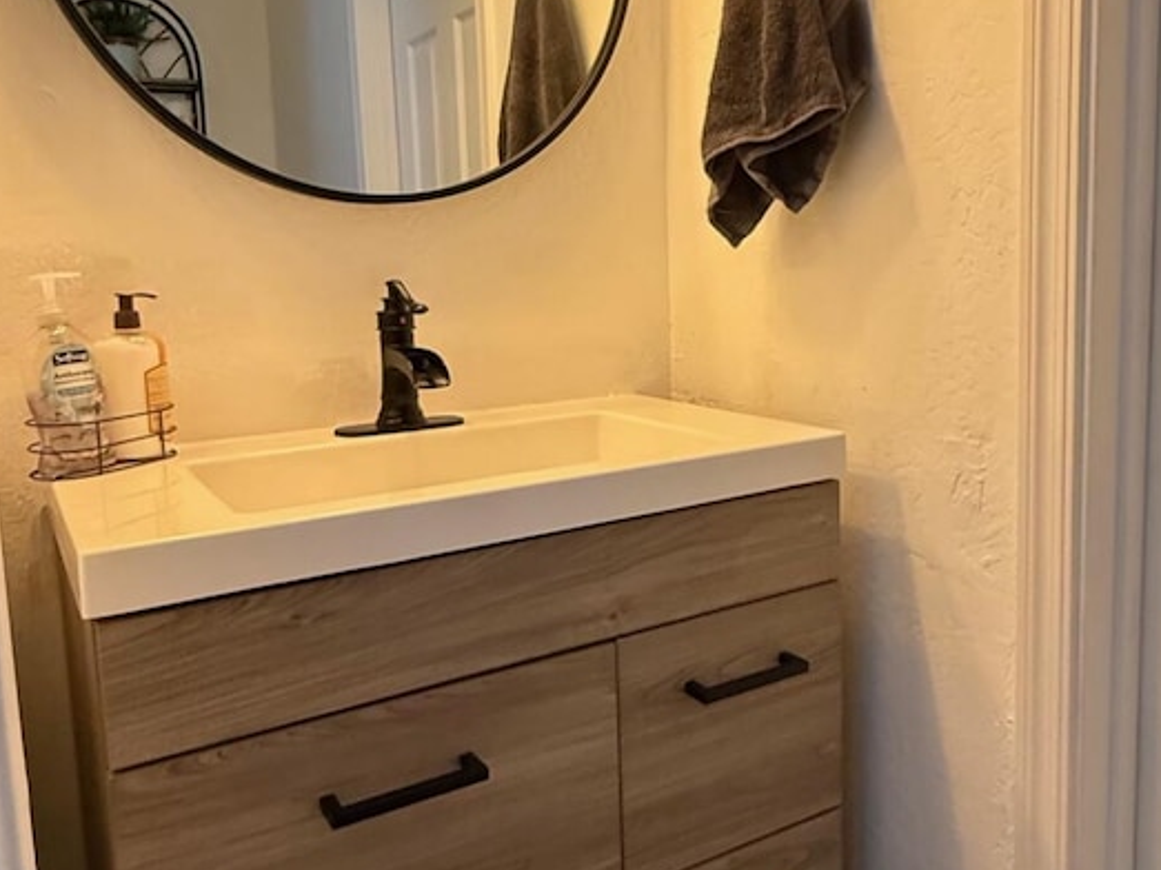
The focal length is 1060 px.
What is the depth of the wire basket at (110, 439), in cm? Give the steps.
Endpoints: (29, 452), (175, 438)
Physical size ≈ 15.6 cm
Apparent size = √((175 - 29)² + (452 - 438)²) = 147 px
Depth = focal length × physical size / apparent size = 1060 × 15.6 / 147 = 112.5 cm
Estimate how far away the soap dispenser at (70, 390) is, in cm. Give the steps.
Endpoints: (62, 272), (66, 478)
Physical size ≈ 21.6 cm
Apparent size = √((66 - 62)² + (478 - 272)²) = 206 px
Depth = focal length × physical size / apparent size = 1060 × 21.6 / 206 = 111.1 cm
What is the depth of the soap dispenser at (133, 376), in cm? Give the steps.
Endpoints: (125, 291), (140, 462)
Physical size ≈ 18.6 cm
Apparent size = √((140 - 125)² + (462 - 291)²) = 172 px
Depth = focal length × physical size / apparent size = 1060 × 18.6 / 172 = 114.6 cm
